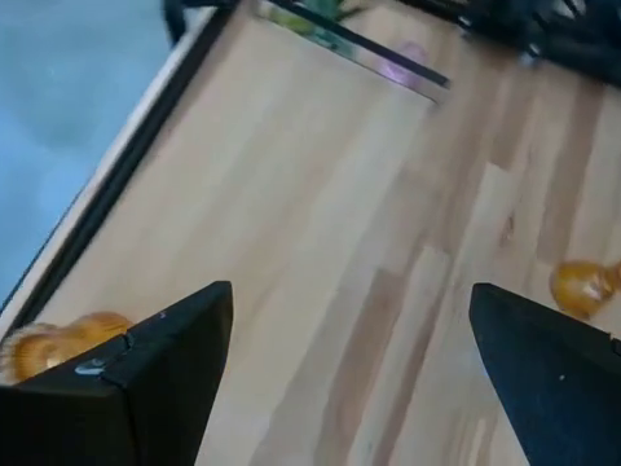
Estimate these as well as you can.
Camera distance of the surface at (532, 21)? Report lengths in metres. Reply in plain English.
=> Maybe 0.59 meters.
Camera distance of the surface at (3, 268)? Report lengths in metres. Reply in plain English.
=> Maybe 1.20 meters.
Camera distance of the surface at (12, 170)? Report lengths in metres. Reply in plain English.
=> Maybe 1.28 meters.
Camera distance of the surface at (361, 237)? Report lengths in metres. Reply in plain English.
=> Maybe 0.36 meters.
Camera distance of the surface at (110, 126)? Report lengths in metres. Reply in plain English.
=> Maybe 1.35 meters.
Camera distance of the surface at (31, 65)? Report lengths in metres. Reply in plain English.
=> Maybe 1.38 meters.
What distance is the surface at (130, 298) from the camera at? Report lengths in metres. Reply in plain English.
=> The camera is 0.33 meters from the surface at (130, 298).
